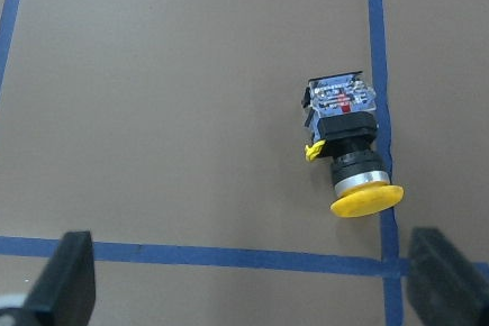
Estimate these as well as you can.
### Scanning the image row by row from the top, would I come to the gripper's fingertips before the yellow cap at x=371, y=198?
No

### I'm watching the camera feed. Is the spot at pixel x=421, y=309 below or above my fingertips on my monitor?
Below

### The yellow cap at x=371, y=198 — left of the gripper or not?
No

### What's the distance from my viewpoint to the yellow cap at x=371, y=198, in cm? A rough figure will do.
About 27 cm

